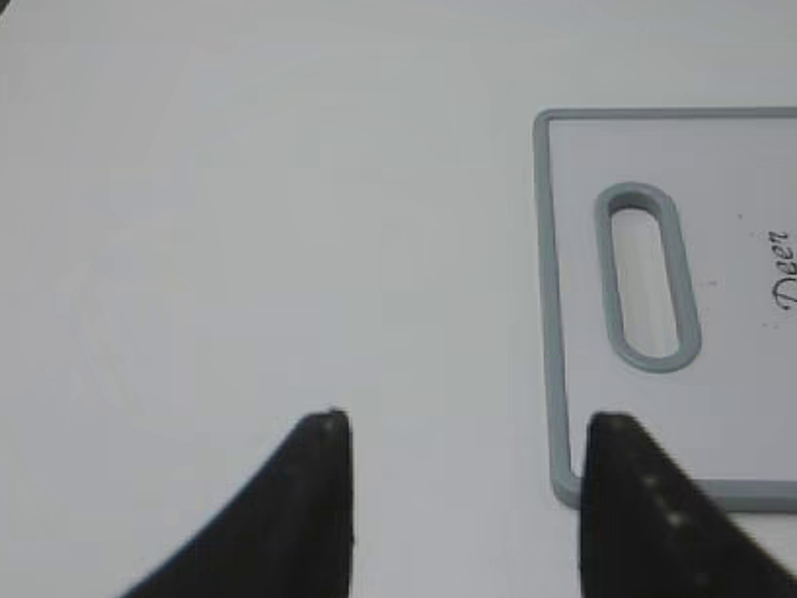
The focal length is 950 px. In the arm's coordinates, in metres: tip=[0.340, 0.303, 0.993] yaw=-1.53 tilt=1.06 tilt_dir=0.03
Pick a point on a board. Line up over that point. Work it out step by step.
Board: pixel (735, 435)
Going straight down, the gripper lands: below the picture
Error right in the picture ~ 0.116 m
Error up in the picture ~ 0.133 m
Picture right, in the arm's axes = (cos(yaw), sin(yaw)) = (cos(-1.53), sin(-1.53)) = (0.041, -0.999)
Picture up, in the arm's axes = (-sin(yaw), cos(yaw)) = (0.999, 0.041)
Move = error right * picture right + error up * picture up = 0.116 * (0.041, -0.999) + 0.133 * (0.999, 0.041) = (0.138, -0.110) m
New position = tip + move = (0.340, 0.303) + (0.138, -0.110) = (0.478, 0.193) m
Length of the move = sqrt(0.138**2 + (-0.110)**2) = 0.176 m
Lined up before the move (within 0.02 m)? 0.176 >= 0.02, so no
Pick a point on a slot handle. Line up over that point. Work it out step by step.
Slot handle: pixel (647, 277)
Going straight down, the gripper lands: below the picture
Error right in the picture ~ 0.093 m
Error up in the picture ~ 0.216 m
Picture right, in the arm's axes = (cos(yaw), sin(yaw)) = (cos(-1.53), sin(-1.53)) = (0.041, -0.999)
Picture up, in the arm's axes = (-sin(yaw), cos(yaw)) = (0.999, 0.041)
Move = error right * picture right + error up * picture up = 0.093 * (0.041, -0.999) + 0.216 * (0.999, 0.041) = (0.220, -0.084) m
New position = tip + move = (0.340, 0.303) + (0.220, -0.084) = (0.560, 0.219) m
Length of the move = sqrt(0.220**2 + (-0.084)**2) = 0.235 m
Lined up before the move (within 0.02 m)? 0.235 >= 0.02, so no
